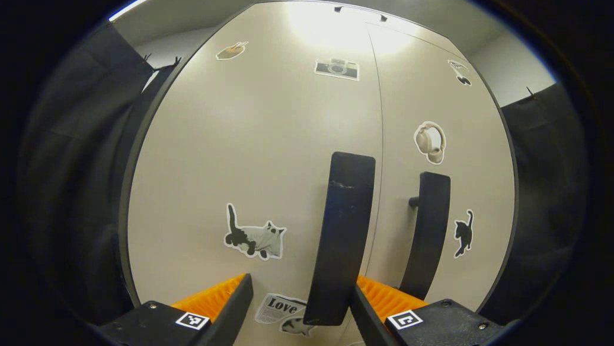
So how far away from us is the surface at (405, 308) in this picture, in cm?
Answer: About 7.2 centimetres.
